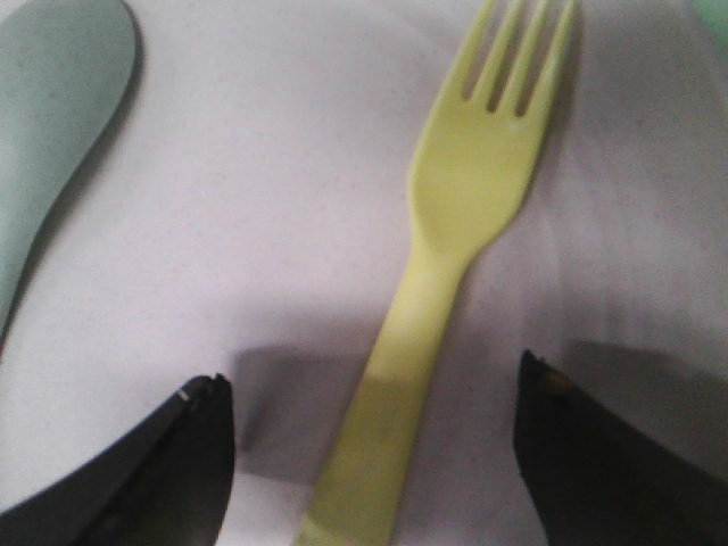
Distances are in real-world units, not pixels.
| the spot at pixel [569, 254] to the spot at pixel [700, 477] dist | 60 mm |
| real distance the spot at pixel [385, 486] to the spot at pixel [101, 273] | 84 mm |
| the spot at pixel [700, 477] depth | 74 mm |
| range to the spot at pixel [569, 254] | 126 mm |
